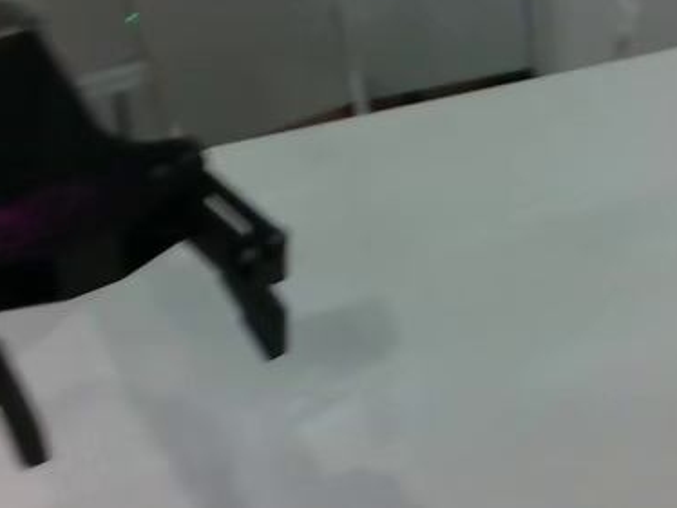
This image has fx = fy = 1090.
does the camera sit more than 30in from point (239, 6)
Yes
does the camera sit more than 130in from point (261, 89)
No
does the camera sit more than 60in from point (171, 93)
Yes
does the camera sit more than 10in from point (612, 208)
Yes
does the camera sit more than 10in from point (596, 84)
Yes
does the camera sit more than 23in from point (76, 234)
No
